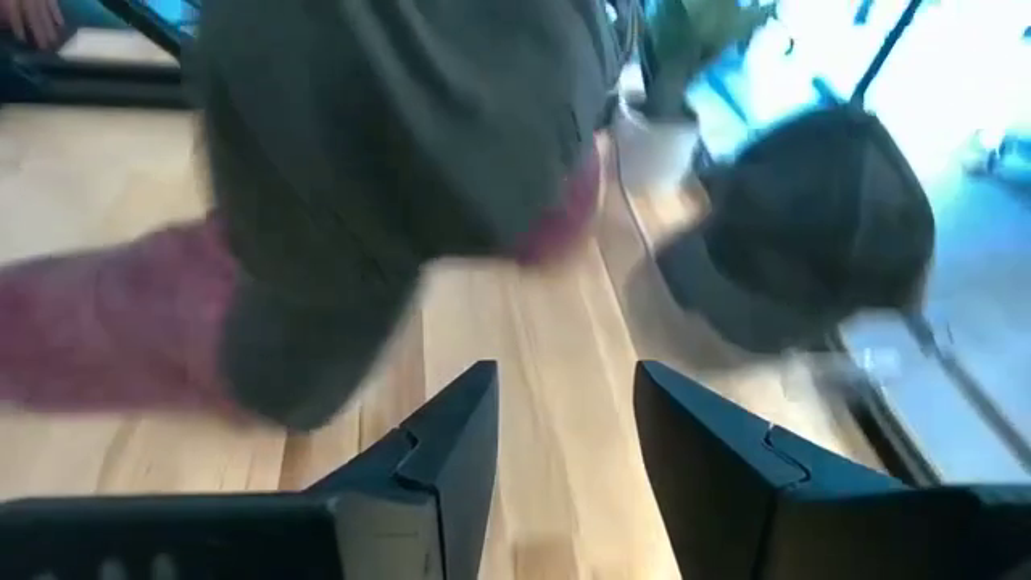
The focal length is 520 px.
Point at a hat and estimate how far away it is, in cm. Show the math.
Location: (807, 252)
Endpoints: (759, 137), (827, 330)
Span in pixels = sqrt((827 - 759)^2 + (330 - 137)^2) = 205 px
Real span ≈ 14.2 cm
Distance from the camera = focal length * real span / span in pixels = 520 * 14.2 / 205 = 36.0 cm
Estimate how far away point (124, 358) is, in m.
0.322
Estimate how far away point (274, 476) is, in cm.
31.4
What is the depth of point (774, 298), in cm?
37.4
